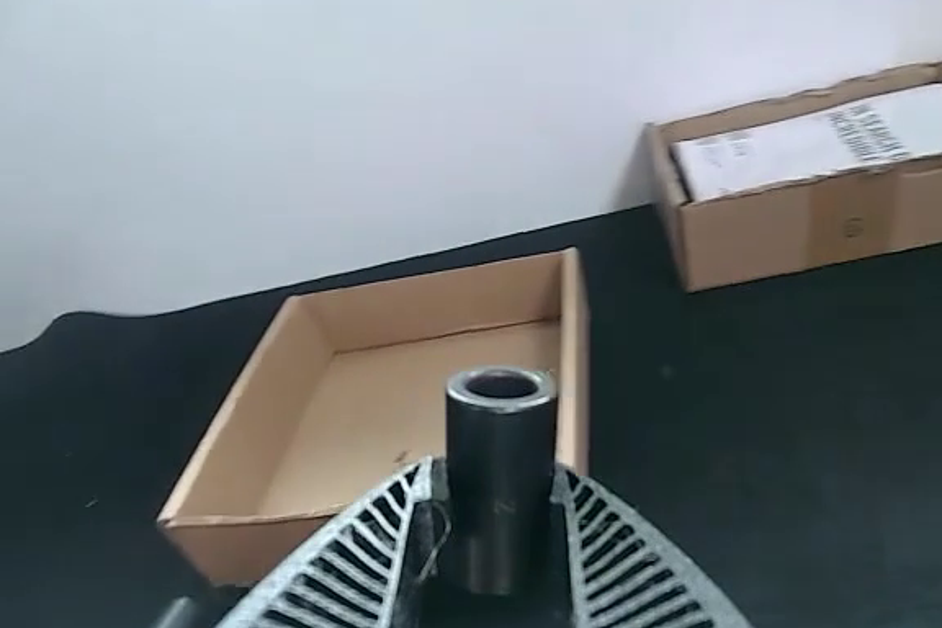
What's the range from the camera to the short dark sleeve?
4.8 inches
Planning a pinch grasp: is the short dark sleeve narrower than the 0.3 inches finger gap? Answer yes or no.
No
What is the longest measurement of the short dark sleeve?
1.6 inches
